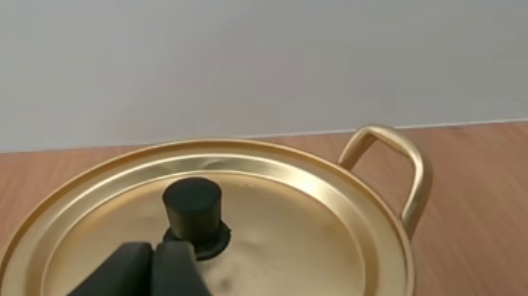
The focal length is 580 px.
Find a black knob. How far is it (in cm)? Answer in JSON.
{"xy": [193, 199], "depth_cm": 22.3}
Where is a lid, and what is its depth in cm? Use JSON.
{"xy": [311, 276], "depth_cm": 22.4}
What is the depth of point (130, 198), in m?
0.279
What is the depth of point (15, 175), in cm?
41.8
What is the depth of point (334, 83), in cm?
42.9
